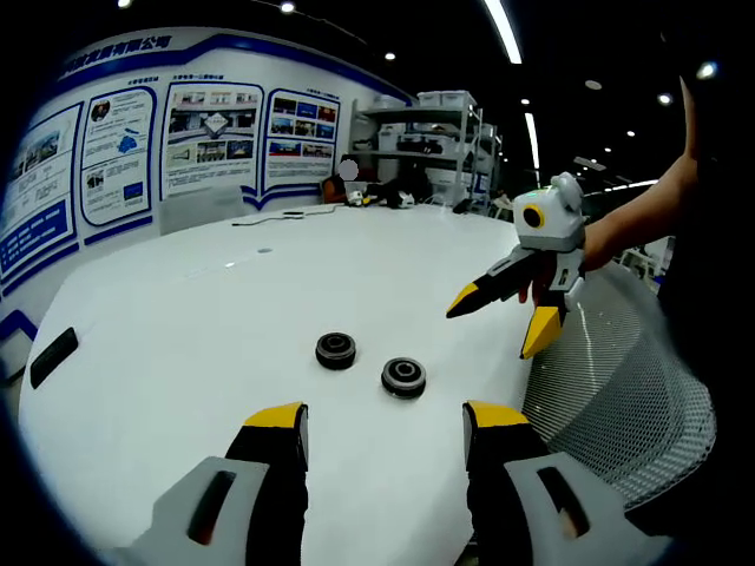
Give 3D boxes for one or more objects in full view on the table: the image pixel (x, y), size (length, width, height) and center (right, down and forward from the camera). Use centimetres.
black round wheel: [404, 377]; [4.0, 3.6, 2.1]; [2.3, 9.2, 22.9] cm
black round wheel: [334, 350]; [4.0, 3.5, 2.1]; [-4.5, 7.5, 25.6] cm

